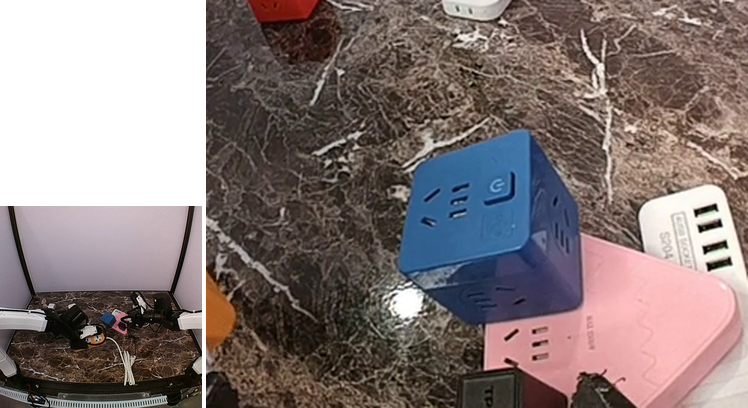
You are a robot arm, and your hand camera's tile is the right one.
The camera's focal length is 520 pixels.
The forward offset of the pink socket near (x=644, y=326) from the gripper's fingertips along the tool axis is 74 mm.
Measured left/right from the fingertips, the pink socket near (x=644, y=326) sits 98 mm to the right.
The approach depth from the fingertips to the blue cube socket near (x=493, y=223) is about 97 mm.
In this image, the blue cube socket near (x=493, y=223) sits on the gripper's right.
